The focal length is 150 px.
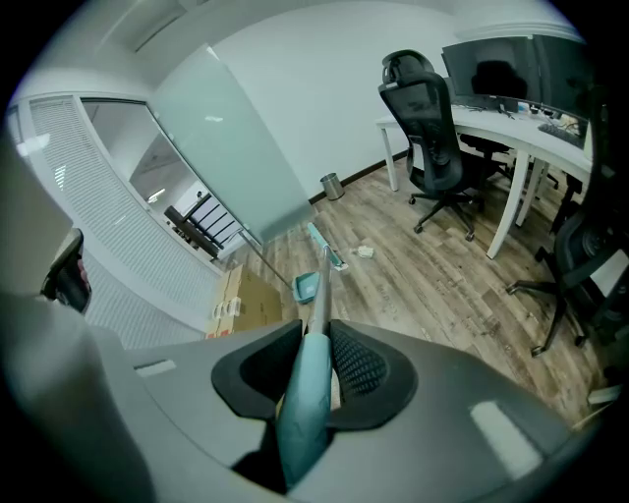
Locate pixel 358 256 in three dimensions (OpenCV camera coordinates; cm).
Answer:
(32.4, 7.2, 114.2)

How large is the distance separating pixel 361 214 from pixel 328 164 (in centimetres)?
91.5

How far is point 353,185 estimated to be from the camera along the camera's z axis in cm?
197.0

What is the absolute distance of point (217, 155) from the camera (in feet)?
4.070

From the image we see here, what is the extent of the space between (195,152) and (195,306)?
154.4 centimetres

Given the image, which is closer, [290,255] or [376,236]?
[376,236]

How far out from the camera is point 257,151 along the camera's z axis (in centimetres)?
131.6

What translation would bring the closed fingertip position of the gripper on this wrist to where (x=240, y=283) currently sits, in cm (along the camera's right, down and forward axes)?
(-47.3, 17.0, 74.3)

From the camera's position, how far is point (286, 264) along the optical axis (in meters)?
1.480

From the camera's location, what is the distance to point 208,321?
28.51 inches

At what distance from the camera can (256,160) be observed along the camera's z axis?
136.8 centimetres

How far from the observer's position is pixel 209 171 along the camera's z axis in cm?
131.5

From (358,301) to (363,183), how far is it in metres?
1.620

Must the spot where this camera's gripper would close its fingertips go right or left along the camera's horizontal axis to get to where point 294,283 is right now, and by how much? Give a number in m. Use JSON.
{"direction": "left", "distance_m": 0.175}

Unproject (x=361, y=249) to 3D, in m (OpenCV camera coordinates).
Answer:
(0.347, 0.009, 1.140)

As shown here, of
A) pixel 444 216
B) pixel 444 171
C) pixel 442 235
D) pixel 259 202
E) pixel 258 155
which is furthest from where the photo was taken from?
pixel 259 202

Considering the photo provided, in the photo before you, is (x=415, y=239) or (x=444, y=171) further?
(x=415, y=239)

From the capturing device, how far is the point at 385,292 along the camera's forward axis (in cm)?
85.8

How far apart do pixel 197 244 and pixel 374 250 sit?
111.35 inches

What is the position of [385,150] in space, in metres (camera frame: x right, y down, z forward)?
(0.649, -0.921, 1.180)

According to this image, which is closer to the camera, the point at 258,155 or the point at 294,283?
the point at 294,283

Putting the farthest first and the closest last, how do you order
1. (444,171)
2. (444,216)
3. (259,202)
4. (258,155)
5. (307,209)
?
(307,209), (259,202), (258,155), (444,216), (444,171)

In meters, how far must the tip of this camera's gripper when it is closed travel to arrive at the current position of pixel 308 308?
1.015

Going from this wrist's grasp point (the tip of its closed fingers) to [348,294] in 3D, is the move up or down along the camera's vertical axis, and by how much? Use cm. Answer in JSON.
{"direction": "down", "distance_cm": 26.4}

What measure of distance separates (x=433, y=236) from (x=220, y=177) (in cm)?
211.3

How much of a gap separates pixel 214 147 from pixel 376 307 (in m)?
2.031

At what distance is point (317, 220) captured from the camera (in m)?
1.767
